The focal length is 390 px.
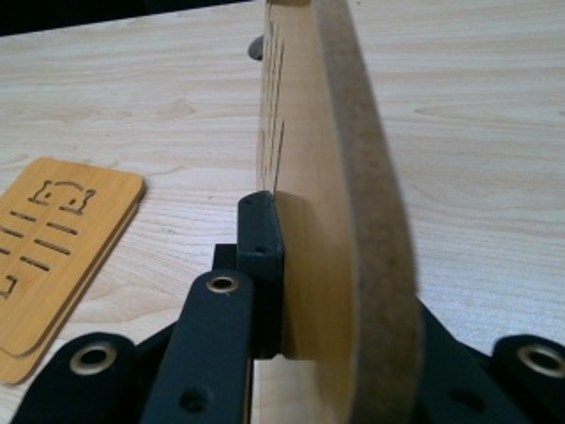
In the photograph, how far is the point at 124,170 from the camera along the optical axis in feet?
0.971

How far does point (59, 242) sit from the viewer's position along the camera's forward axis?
0.840 ft

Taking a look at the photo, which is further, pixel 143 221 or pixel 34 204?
pixel 34 204

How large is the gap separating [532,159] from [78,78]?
42.8cm

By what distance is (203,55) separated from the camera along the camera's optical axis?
36.8cm

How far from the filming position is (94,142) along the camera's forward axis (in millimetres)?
330

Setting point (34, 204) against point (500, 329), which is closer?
point (500, 329)

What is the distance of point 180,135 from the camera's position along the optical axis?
30.4 centimetres

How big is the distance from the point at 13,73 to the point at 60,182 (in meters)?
0.290

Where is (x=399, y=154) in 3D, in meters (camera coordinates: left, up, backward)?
(-0.070, 0.035, -0.240)

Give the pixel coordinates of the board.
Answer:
(332, 219)

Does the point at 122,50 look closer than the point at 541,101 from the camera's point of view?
No

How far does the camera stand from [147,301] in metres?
0.221

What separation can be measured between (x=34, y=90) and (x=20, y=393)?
1.171 feet

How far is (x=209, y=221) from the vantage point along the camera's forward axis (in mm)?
245

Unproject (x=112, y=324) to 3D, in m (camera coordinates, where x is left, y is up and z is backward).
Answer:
(0.100, -0.066, -0.217)

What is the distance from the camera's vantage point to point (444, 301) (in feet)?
0.605
